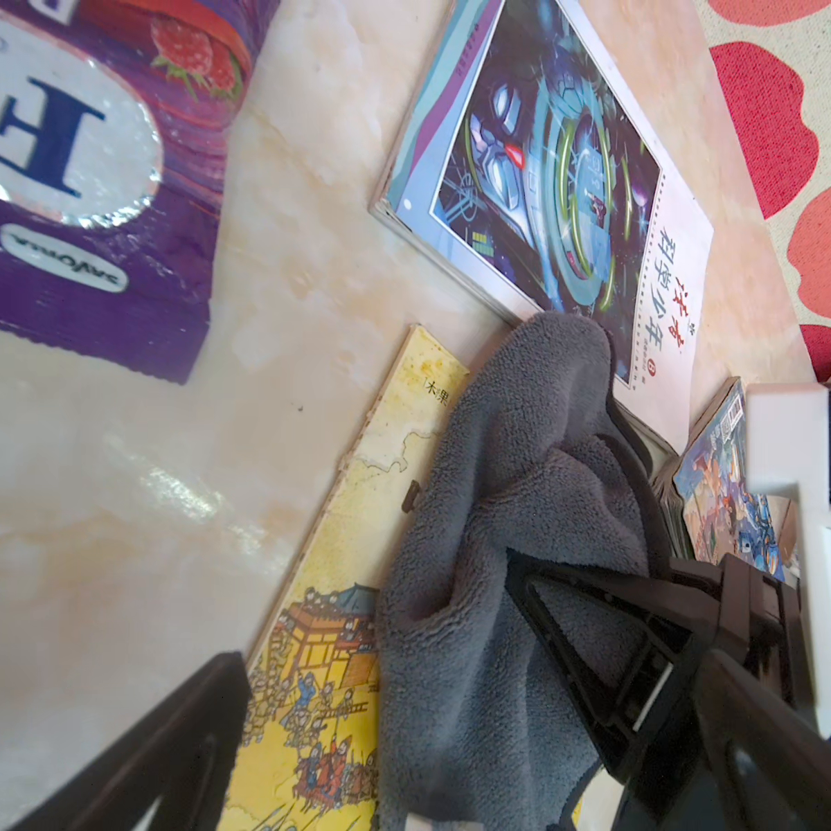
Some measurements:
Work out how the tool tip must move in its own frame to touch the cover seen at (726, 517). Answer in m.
Right 0.203 m, down 0.151 m, forward 0.230 m
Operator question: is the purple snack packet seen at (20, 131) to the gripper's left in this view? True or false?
True
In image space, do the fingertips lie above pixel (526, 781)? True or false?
True
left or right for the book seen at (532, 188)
Right
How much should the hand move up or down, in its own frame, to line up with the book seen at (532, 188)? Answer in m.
Up 0.074 m
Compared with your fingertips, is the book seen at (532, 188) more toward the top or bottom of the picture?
Top
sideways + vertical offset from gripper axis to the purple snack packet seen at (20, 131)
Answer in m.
Left 0.096 m, up 0.093 m
